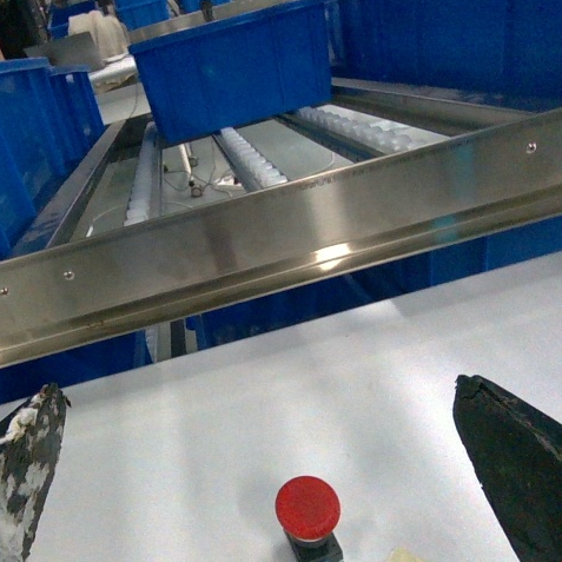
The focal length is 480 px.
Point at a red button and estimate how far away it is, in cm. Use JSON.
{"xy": [309, 509], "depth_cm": 27.9}
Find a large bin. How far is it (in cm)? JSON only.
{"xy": [223, 87], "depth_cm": 82.6}
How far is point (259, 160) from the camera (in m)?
0.613
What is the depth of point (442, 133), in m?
0.560
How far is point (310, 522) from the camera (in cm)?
27.3
